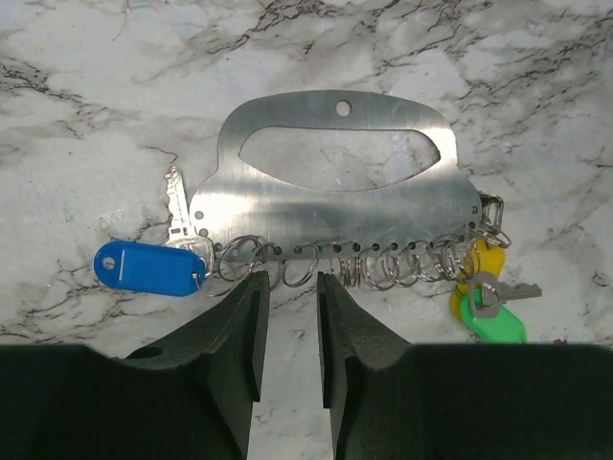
Which way must the camera pan, left or right, for the green key near x=503, y=328 to arrive at the middle of the frame?

Right.

A mislabeled point sits on the blue key near x=128, y=265 although it was supposed to mark the green key near x=503, y=328. Is the mistake an offset to the left or right?

Left.

After rotating the photo 90 degrees clockwise, is the blue key near x=128, y=265 higher or lower than the yellow key near x=490, y=256?

Higher.

Swiping the yellow key near x=490, y=256 toward the gripper: right or left, from the camera's view?

Left.

